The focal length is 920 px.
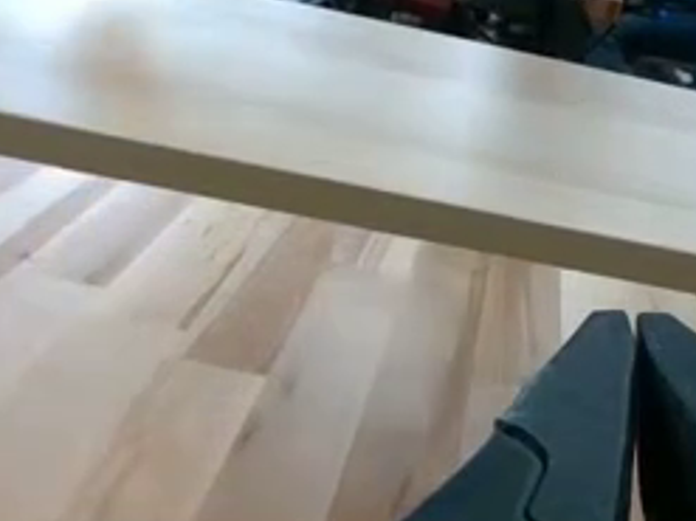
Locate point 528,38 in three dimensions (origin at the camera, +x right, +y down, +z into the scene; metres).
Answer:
(0.143, -0.178, 0.711)

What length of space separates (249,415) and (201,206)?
18.8cm

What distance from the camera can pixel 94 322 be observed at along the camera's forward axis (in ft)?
1.43

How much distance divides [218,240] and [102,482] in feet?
0.62

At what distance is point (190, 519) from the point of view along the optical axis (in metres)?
0.34

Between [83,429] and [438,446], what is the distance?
5.24 inches

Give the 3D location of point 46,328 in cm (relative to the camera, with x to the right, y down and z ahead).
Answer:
(-12.3, 2.8, 42.7)

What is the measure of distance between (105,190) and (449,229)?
1.106 ft

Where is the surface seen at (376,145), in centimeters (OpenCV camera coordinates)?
(0.9, -3.4, 27.6)

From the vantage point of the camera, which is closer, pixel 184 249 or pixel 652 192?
pixel 652 192

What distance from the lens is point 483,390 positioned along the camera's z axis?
0.42 m

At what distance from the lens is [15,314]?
432 millimetres

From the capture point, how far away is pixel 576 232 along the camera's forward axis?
0.24 metres

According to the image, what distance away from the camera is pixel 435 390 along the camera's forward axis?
415mm

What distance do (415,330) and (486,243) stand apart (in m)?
0.21

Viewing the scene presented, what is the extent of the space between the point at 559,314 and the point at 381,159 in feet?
0.81

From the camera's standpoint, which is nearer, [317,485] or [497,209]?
[497,209]

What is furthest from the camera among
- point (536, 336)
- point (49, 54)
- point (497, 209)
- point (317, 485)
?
point (536, 336)

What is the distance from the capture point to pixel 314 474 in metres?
0.36

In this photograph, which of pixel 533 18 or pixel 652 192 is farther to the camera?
pixel 533 18

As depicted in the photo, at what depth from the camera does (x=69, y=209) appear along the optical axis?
0.52 metres

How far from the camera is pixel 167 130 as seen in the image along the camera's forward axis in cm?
26.5

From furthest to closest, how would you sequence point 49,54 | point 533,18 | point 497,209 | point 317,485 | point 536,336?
point 533,18, point 536,336, point 317,485, point 49,54, point 497,209
